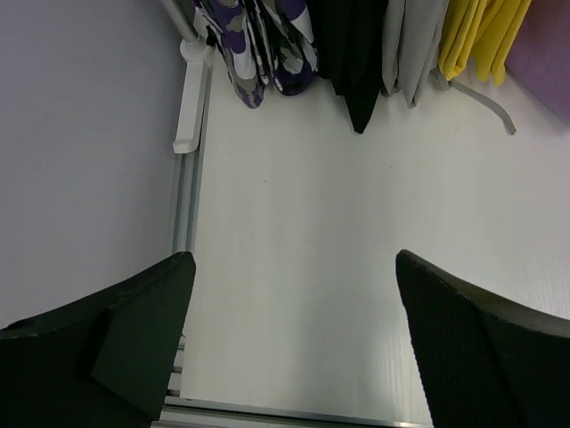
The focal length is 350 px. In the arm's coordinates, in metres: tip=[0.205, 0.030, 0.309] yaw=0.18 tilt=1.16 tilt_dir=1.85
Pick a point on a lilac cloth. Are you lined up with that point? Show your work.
Lilac cloth: at (539, 55)
Where the gripper would land, going straight down: (345, 294)
Error right in the image ≈ 0.232 m
Error up in the image ≈ 0.256 m
Image right, in the arm's axes = (cos(yaw), sin(yaw)) = (cos(0.18), sin(0.18)) = (0.984, 0.179)
Image up, in the arm's axes = (-sin(yaw), cos(yaw)) = (-0.179, 0.984)
Move = error right · image right + error up · image up = 0.232 · (0.984, 0.179) + 0.256 · (-0.179, 0.984) = (0.182, 0.293) m
New position = tip + move = (0.205, 0.030) + (0.182, 0.293) = (0.387, 0.323) m
Length of the move = √(0.182² + 0.293²) = 0.345 m
Lined up (within 0.02 m)? 0.345 ≥ 0.02, so no
